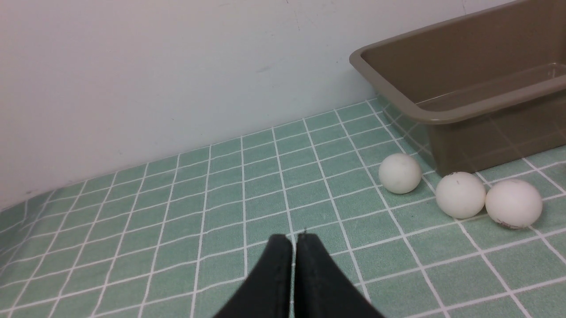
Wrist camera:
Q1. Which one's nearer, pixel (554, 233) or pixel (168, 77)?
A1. pixel (554, 233)

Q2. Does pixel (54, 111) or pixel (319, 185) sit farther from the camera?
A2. pixel (54, 111)

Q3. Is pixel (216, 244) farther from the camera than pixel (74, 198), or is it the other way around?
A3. pixel (74, 198)

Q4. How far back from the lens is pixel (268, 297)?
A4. around 3.2 inches

